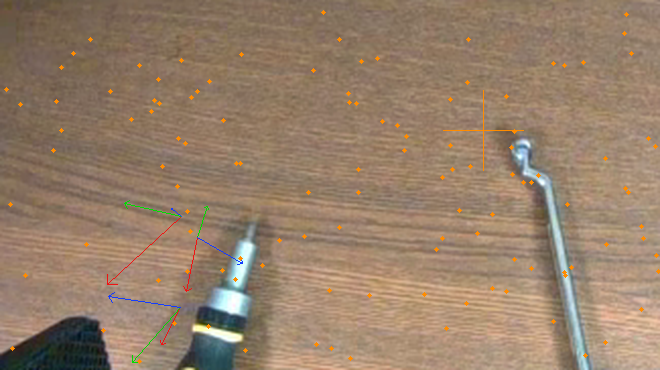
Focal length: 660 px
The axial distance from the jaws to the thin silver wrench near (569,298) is 0.190m.
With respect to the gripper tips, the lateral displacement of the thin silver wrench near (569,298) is 0.074m right.
